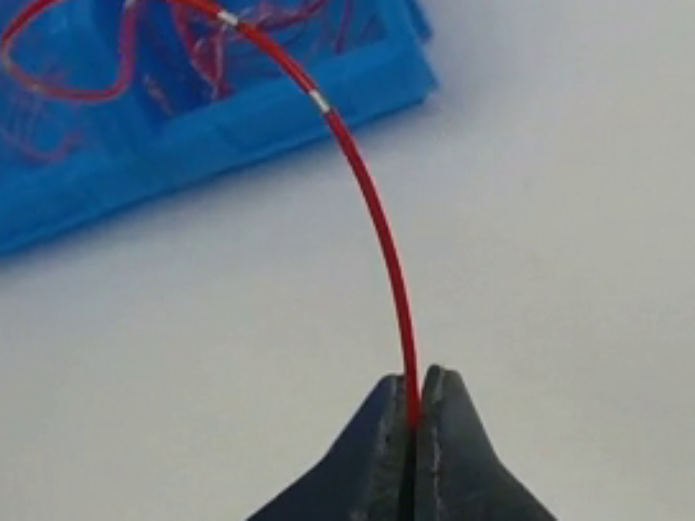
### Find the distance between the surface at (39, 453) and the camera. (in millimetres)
514 millimetres.

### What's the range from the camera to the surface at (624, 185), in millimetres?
458 millimetres.

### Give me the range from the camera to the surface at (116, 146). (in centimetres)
52.3 centimetres.

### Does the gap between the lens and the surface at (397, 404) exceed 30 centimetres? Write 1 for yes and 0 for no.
0

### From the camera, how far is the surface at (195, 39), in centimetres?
57.8 centimetres.

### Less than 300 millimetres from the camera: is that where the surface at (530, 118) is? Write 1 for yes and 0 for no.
0

